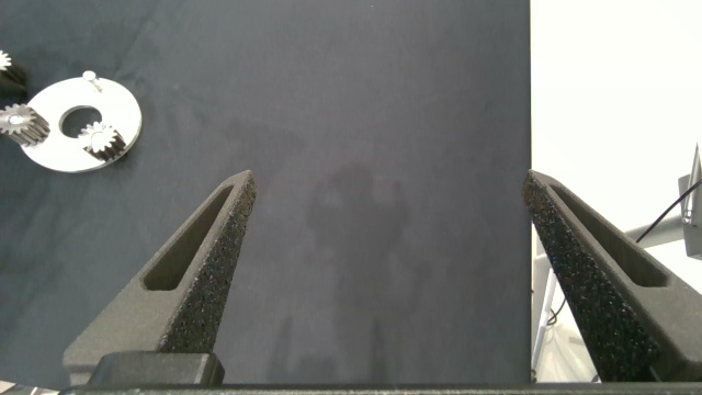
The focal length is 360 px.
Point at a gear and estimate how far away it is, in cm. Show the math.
Position in the image: (23, 124)
Endpoints: (24, 104), (24, 144)
Apparent size = 144 − 104 = 40 px
Actual size ≈ 4.7 cm
Depth = focal length × actual size ÷ apparent size = 360 × 4.7 ÷ 40 = 42.3 cm
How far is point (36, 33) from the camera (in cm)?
50.5
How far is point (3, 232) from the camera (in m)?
0.408
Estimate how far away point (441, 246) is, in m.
0.471
